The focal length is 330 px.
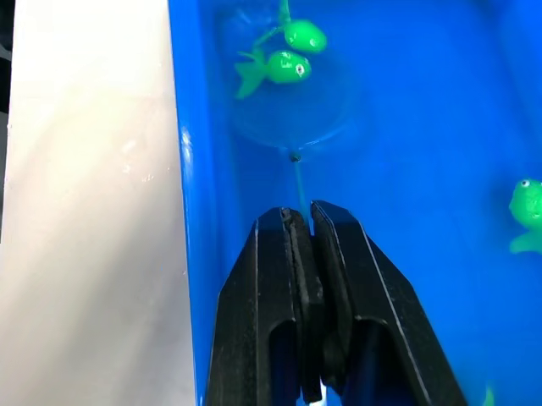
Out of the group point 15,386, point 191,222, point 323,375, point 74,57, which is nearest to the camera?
point 323,375

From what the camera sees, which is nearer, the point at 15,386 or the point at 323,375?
the point at 323,375

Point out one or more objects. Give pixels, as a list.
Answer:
- net (298, 179)

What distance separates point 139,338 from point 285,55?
0.157 metres

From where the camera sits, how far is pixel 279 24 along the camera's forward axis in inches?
7.14

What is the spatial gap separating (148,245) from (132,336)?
4.5cm

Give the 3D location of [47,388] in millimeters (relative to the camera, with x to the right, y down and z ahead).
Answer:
(-104, 88, 152)

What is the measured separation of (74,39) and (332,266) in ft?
0.790

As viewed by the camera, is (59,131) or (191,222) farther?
(59,131)

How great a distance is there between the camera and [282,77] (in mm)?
164

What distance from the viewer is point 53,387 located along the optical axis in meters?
0.152

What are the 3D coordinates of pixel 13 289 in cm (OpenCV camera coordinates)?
(-13.0, 4.5, 16.4)

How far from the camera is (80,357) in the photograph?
156 mm

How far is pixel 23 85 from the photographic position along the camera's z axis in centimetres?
20.4

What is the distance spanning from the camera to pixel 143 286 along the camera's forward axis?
0.168 m

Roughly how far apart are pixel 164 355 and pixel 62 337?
0.051 metres

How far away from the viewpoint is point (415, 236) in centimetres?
16.3

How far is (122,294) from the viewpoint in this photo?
6.54 inches
